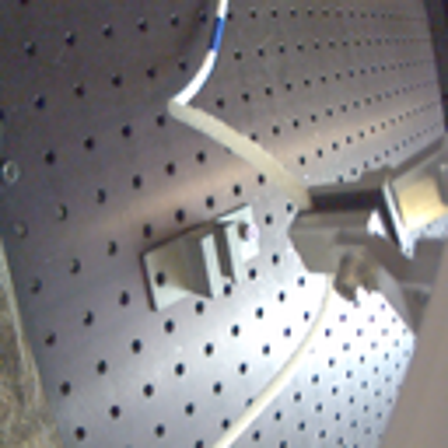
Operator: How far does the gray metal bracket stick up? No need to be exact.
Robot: around 28 millimetres
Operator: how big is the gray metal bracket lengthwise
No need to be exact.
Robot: around 78 millimetres
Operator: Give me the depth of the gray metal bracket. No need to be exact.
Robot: around 220 millimetres
